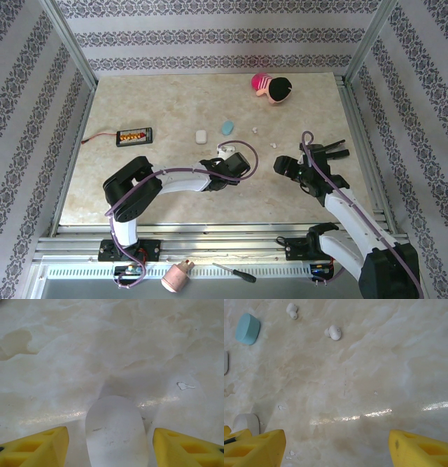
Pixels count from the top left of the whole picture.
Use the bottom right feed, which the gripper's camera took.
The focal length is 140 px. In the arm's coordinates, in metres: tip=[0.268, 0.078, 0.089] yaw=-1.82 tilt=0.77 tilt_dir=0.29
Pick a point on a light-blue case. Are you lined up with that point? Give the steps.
Light-blue case: at (247, 328)
Where the gripper would land, going straight down: (366, 425)
Gap right in the image ≈ -0.211 m
Gap up in the image ≈ 0.170 m
Image right, in the arm's axes = (cos(yaw), sin(yaw)) = (cos(-1.82), sin(-1.82)) = (-0.247, -0.969)
Image up, in the arm's axes = (-sin(yaw), cos(yaw)) = (0.969, -0.247)
Move = gap right × image right + gap up × image up = -0.211 × (-0.247, -0.969) + 0.170 × (0.969, -0.247) = (0.217, 0.162) m
New position = tip + move = (0.268, 0.078) + (0.217, 0.162) = (0.485, 0.240) m
Length of the move = √(0.217² + 0.162²) = 0.271 m
Lined up (within 0.02 m)? 0.271 ≥ 0.02, so no
